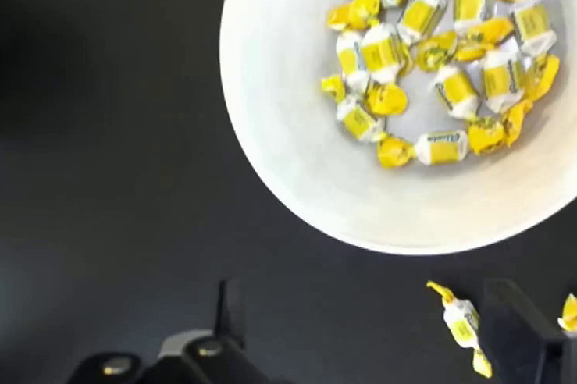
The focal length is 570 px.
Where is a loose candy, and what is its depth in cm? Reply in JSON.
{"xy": [461, 324], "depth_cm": 29.4}
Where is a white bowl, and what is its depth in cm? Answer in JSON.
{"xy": [409, 209], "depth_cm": 26.1}
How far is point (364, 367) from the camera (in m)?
0.340
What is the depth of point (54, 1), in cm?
37.5
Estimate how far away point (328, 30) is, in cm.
28.0
